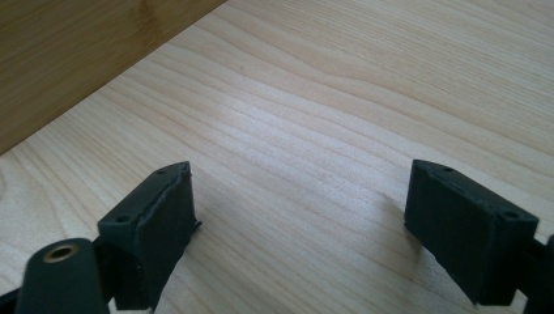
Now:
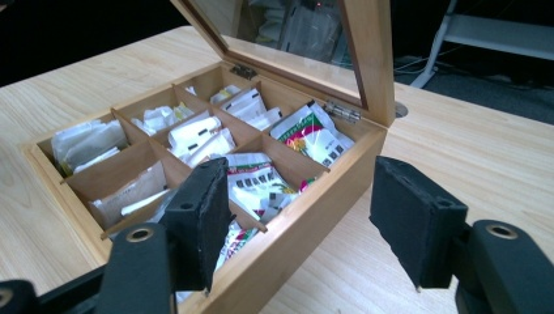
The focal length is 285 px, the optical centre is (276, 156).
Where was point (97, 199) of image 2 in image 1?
out of view
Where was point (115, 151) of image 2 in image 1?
out of view
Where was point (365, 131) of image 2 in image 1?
out of view
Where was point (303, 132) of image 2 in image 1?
out of view
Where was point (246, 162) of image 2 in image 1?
out of view
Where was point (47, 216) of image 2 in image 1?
out of view
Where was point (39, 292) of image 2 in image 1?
out of view
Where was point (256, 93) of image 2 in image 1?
out of view
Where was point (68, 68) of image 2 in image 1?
out of view
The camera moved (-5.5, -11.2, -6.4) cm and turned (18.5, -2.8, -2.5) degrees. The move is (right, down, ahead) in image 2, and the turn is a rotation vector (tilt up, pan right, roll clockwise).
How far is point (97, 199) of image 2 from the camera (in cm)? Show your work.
Match in image 1: out of view, so can't triangulate
Depth by eye ≈ 22.7 cm
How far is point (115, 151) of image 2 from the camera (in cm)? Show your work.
Match in image 1: out of view, so can't triangulate
Depth by eye ≈ 26.7 cm
